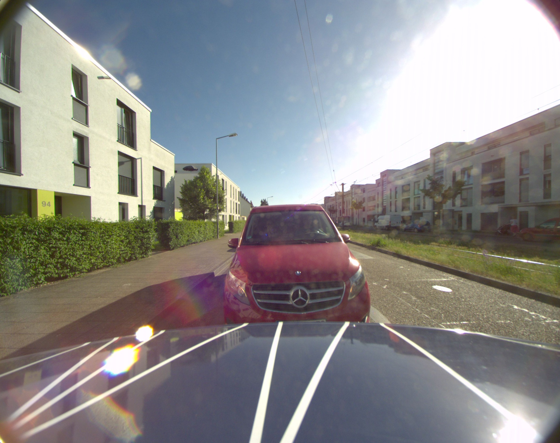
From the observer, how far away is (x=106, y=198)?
10084 millimetres

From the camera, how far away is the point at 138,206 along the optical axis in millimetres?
12549

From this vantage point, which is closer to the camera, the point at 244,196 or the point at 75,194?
the point at 75,194

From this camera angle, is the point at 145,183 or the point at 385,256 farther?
the point at 145,183

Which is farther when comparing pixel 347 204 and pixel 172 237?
pixel 347 204

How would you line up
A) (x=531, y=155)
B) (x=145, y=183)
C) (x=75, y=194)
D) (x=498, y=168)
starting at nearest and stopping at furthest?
(x=75, y=194)
(x=145, y=183)
(x=531, y=155)
(x=498, y=168)

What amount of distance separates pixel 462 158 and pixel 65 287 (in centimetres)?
3901

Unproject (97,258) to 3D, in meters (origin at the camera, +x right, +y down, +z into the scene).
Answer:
(-5.29, 1.01, 5.68)

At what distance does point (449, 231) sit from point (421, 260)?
948 inches

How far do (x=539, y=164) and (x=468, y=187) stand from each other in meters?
7.17

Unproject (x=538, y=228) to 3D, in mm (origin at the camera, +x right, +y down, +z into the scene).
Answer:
(17747, 343, 13546)

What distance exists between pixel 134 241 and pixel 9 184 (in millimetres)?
4188

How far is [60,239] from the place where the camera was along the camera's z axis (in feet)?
15.3

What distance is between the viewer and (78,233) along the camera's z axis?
16.4ft

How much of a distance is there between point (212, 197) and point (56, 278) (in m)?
13.3

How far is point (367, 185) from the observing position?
192 ft

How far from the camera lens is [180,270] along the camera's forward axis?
6453 millimetres

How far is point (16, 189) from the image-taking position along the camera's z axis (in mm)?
6639

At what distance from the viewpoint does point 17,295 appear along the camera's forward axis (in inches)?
156

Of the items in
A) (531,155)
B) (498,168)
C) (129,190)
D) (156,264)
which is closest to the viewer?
(156,264)

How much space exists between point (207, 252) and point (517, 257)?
13924 millimetres

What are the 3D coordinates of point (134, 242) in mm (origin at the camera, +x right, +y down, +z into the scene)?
(-5247, 675, 7021)

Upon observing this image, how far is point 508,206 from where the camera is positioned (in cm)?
1894
